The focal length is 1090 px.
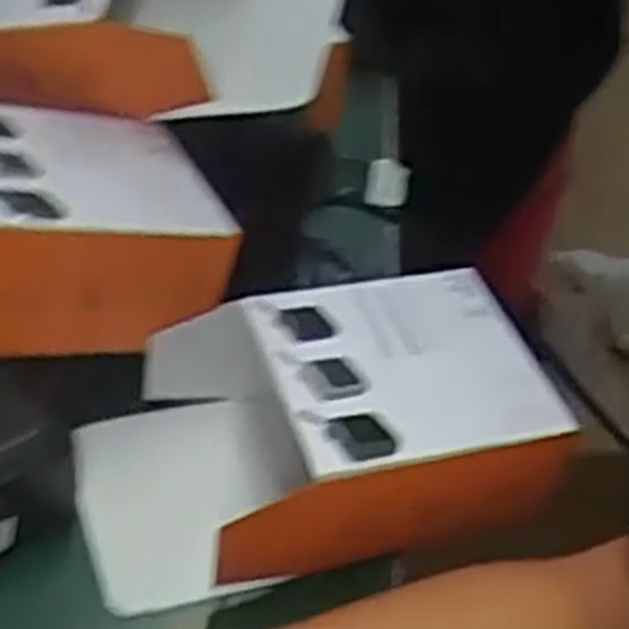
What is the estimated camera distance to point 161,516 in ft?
1.49

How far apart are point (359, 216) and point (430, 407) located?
182mm

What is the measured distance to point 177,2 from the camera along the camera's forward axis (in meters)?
0.58

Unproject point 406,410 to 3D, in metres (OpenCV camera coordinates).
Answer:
(0.036, 0.038, 0.430)

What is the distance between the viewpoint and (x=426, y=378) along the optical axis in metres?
0.44

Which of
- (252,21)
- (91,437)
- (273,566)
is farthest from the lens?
(252,21)

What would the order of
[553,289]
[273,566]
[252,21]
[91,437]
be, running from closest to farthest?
[273,566], [91,437], [252,21], [553,289]

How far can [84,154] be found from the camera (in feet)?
1.50

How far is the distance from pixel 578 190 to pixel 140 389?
3.911 feet

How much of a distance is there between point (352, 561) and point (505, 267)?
39.31 inches

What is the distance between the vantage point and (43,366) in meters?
0.44

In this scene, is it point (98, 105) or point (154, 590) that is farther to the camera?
point (98, 105)

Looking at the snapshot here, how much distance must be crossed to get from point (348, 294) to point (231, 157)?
0.14 m

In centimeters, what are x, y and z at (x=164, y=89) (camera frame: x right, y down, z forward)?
(-6.6, -9.9, 48.2)

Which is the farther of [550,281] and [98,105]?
[550,281]

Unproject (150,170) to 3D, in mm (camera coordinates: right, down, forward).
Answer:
(-70, -61, 462)

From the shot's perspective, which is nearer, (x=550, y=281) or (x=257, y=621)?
(x=257, y=621)

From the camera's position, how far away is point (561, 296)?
1530mm

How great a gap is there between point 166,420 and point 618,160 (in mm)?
1214

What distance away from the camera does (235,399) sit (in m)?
0.50

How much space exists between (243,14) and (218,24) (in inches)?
0.72

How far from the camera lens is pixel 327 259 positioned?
54.8 cm

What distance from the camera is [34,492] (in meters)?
0.41
